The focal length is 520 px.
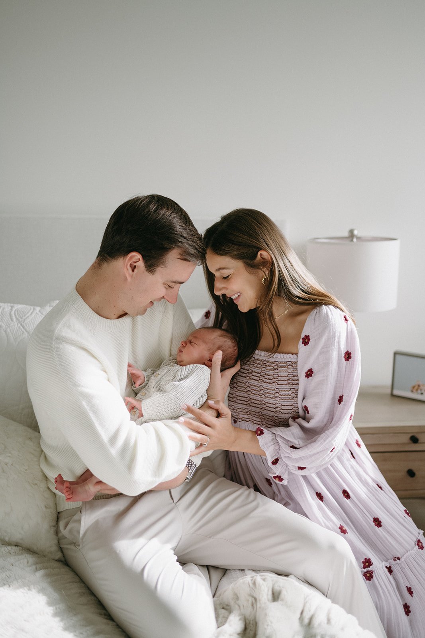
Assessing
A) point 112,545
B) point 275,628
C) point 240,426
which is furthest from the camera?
point 240,426

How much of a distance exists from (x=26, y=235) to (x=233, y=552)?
56.4 inches

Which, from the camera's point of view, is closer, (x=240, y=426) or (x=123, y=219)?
(x=123, y=219)

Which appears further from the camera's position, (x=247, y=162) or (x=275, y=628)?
(x=247, y=162)

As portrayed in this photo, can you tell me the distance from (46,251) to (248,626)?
1.56m

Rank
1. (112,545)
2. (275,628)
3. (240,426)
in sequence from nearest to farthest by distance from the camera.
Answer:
(275,628) → (112,545) → (240,426)

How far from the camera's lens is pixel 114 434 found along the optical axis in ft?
3.81

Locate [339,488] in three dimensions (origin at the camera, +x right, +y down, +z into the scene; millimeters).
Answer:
(371, 495, 1527)

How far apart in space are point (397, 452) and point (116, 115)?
1787mm

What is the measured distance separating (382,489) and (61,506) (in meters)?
0.94

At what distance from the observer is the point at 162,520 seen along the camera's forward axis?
132 cm

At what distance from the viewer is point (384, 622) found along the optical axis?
1.38 meters

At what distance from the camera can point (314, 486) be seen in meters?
1.52

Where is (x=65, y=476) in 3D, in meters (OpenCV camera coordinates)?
(-0.38, 0.41, 1.35)

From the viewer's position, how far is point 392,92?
238 centimetres

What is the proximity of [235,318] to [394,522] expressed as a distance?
76 centimetres

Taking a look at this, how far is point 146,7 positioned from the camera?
208 cm

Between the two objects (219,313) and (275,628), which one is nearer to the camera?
(275,628)

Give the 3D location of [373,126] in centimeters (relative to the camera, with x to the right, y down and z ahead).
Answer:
(74, -88, 239)

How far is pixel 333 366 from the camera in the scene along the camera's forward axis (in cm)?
140

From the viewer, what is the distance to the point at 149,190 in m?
2.24

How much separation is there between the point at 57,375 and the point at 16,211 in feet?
3.90

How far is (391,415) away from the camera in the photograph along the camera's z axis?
215cm
